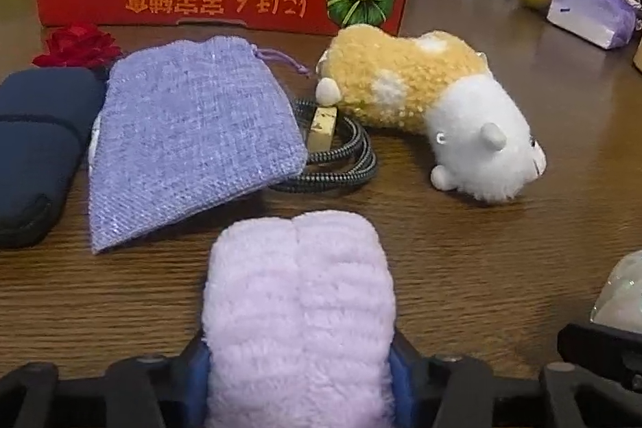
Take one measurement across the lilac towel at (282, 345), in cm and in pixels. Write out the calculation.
Real size: about 4.6 cm
Edges: (209, 348), (391, 341)
Size in the image = sqrt((391 - 209)^2 + (348 - 341)^2) = 182 px
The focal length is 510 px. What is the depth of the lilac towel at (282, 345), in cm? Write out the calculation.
Distance from the camera = focal length * real size / size in the image = 510 * 4.6 / 182 = 12.9 cm
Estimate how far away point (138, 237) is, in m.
0.21
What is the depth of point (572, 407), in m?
0.08
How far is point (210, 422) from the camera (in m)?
0.12
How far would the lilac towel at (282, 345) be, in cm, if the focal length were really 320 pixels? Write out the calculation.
Distance from the camera = focal length * real size / size in the image = 320 * 4.6 / 182 = 8.1 cm
